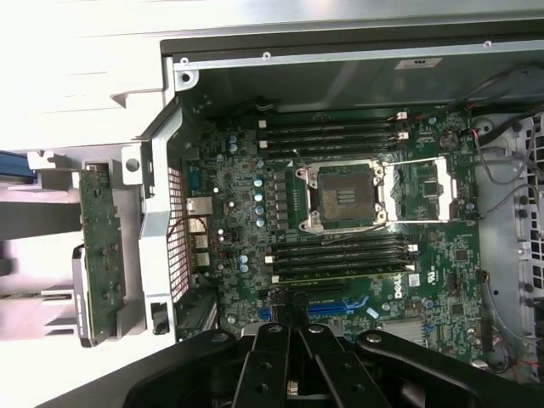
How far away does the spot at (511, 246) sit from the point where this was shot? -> 37.2cm
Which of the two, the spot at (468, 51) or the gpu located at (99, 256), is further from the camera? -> the gpu located at (99, 256)
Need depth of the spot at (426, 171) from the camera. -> 35.5cm
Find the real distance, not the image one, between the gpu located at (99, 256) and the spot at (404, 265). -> 29.8cm
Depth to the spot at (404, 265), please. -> 34.5cm
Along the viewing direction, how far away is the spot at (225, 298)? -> 35.2cm
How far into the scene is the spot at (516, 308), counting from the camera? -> 37.4cm
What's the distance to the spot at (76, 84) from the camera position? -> 36.4cm
